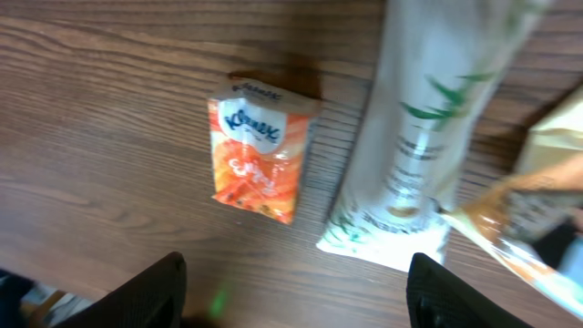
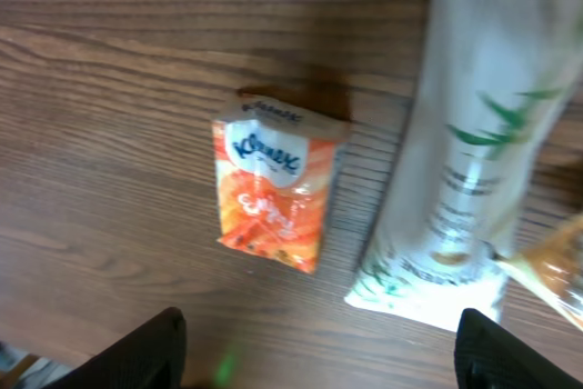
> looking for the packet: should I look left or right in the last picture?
right
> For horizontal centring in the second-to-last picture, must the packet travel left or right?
left
